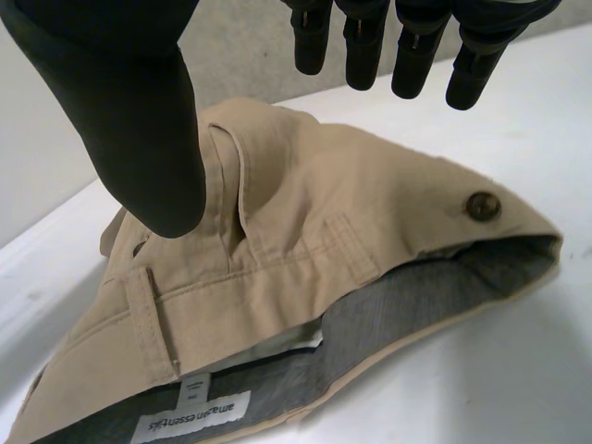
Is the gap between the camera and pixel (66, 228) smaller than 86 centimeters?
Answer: yes
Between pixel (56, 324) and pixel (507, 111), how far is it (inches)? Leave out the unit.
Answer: 20.5
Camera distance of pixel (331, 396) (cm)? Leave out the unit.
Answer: 19.5
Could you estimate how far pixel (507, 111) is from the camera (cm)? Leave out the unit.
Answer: 39.0
